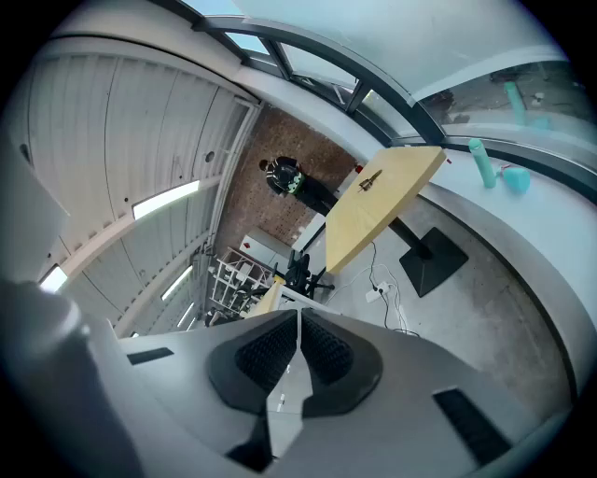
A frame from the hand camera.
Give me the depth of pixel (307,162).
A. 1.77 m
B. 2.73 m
B. 2.73 m

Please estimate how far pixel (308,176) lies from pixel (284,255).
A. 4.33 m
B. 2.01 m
B. 2.01 m

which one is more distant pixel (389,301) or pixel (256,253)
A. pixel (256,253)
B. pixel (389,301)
A. pixel (256,253)

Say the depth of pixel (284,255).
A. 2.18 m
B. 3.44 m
B. 3.44 m

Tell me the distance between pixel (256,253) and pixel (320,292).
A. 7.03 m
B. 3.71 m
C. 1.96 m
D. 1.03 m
C. 1.96 m

